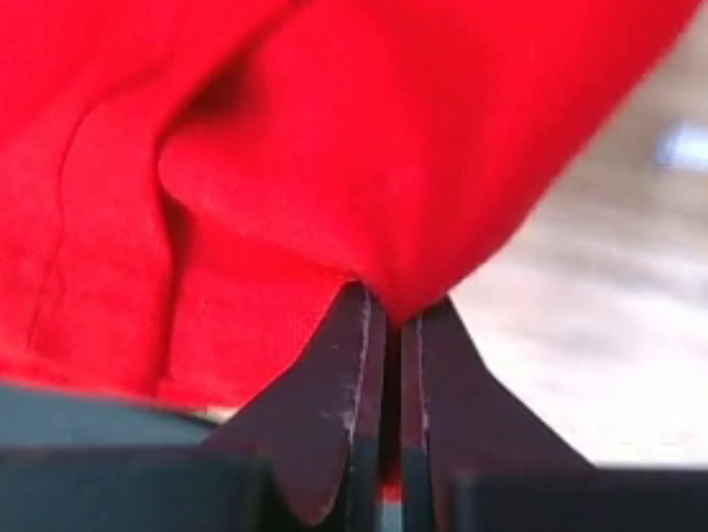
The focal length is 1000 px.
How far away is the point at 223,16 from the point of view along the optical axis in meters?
0.214

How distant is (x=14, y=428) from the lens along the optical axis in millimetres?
304

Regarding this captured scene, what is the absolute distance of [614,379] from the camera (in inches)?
8.64

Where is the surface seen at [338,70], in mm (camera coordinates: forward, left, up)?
(194, 3, 38)

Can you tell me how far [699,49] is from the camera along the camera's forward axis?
0.624 feet

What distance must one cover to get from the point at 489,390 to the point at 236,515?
6.7cm

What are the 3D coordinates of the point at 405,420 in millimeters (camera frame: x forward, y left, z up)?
(98, -5, -15)

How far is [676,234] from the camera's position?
20.3 centimetres

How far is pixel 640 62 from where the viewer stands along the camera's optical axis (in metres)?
0.186

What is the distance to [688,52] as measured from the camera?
19.1 centimetres

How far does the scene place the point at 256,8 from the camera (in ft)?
0.684

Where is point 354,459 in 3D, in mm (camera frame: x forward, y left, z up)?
(85, 0, -16)

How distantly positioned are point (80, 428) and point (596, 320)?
6.07 inches

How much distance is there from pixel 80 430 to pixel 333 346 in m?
0.194

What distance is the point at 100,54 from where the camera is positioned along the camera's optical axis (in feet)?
0.767
